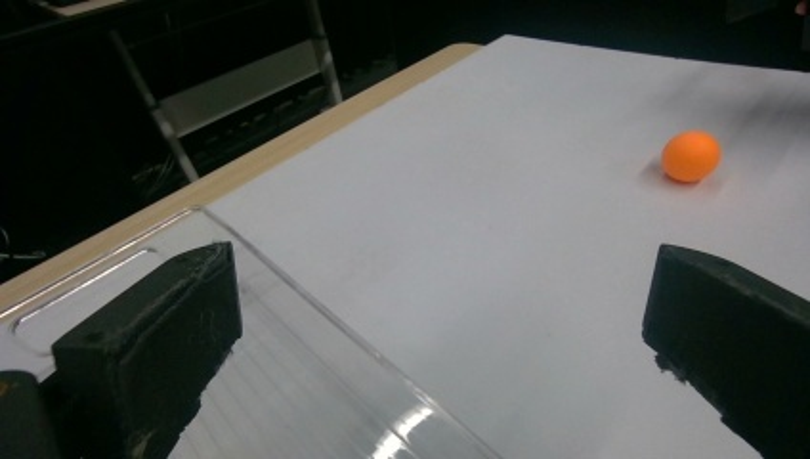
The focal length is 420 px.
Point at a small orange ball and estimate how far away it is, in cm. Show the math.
Pixel: (692, 153)
Endpoints: (672, 139), (708, 174)
Apparent size = √((708 − 672)² + (174 − 139)²) = 50 px
Real size ≈ 3.8 cm
Depth = focal length × real size / apparent size = 420 × 3.8 / 50 = 31.9 cm
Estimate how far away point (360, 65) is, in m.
2.362
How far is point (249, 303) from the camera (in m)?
0.310
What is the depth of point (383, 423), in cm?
23.0
